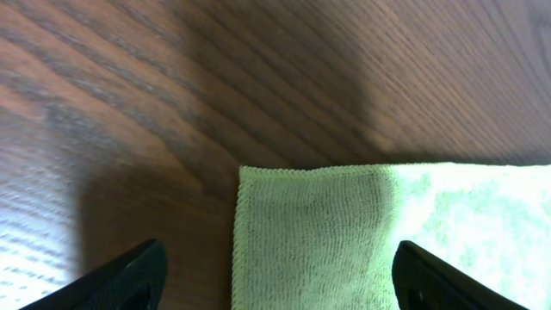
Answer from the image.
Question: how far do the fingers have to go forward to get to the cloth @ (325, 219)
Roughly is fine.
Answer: About 4 centimetres.

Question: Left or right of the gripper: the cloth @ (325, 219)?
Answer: Right.

